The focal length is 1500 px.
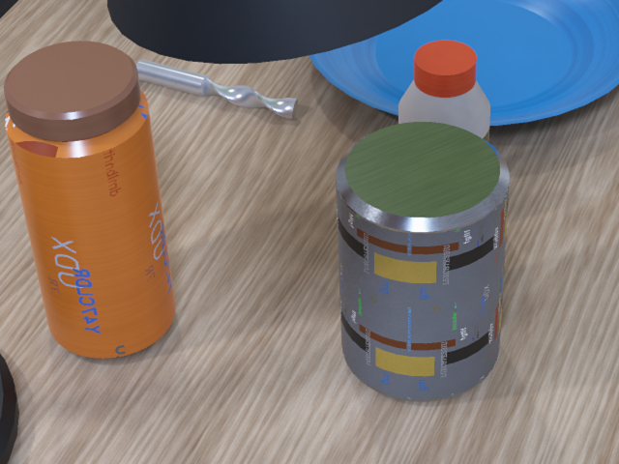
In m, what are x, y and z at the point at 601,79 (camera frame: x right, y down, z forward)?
(0.163, -0.085, 0.843)

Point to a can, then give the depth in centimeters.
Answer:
(422, 259), 62.6 centimeters

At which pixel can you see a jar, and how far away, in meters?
[91, 197], 0.645 meters

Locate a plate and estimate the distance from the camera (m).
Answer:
[512, 51], 0.890 m

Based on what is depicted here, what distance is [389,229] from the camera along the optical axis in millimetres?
620

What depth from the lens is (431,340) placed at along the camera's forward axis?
25.88 inches

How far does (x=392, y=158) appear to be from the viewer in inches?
25.48

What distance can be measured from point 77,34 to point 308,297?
0.28 metres

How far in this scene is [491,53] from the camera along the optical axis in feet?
2.92

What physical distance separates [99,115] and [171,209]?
0.592ft

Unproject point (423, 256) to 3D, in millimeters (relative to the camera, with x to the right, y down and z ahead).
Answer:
(47, 10, 625)

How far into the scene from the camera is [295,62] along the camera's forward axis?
89.9cm

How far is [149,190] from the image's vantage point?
66.6cm

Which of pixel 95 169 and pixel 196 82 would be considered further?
pixel 196 82

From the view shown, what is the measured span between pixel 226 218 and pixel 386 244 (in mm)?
183

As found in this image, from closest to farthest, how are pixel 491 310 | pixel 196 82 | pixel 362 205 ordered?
1. pixel 362 205
2. pixel 491 310
3. pixel 196 82

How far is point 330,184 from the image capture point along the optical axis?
810 millimetres

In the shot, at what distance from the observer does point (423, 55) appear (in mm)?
728

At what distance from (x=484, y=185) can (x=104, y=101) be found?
0.533 feet

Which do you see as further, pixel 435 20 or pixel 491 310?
pixel 435 20
